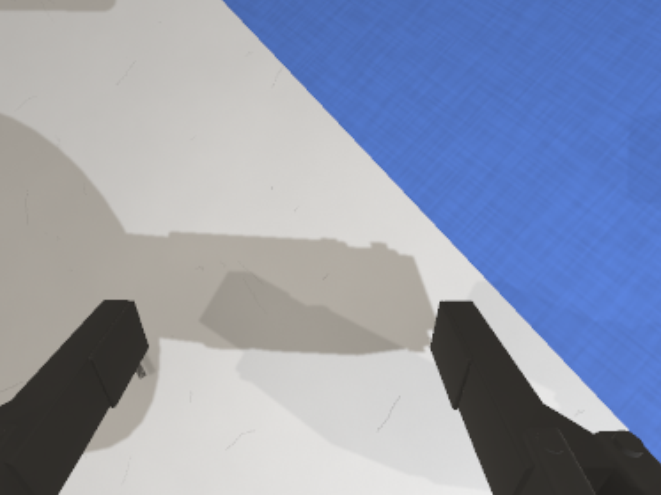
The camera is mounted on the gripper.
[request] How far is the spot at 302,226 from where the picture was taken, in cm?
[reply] roughly 14.5 cm
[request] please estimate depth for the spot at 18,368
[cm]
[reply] roughly 14.5 cm
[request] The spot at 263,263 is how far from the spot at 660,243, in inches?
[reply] roughly 5.7 in
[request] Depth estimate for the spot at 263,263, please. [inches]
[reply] roughly 5.6 in
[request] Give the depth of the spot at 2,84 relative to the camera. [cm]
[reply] roughly 17.6 cm
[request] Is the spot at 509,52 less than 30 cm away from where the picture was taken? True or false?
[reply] true
